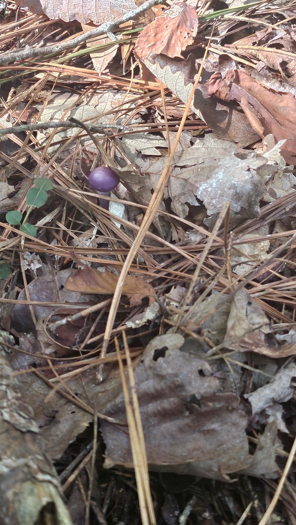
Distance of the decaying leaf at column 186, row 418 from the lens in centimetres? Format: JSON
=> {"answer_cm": 18.6}
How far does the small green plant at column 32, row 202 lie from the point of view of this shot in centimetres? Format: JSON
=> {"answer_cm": 24.8}
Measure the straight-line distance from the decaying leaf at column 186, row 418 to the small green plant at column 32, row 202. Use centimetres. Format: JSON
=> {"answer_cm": 16.1}
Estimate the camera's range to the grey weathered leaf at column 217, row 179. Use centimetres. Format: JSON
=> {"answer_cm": 26.2}
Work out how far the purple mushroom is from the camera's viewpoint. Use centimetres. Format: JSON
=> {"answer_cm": 24.9}
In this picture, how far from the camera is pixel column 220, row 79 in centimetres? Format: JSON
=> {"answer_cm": 31.1}
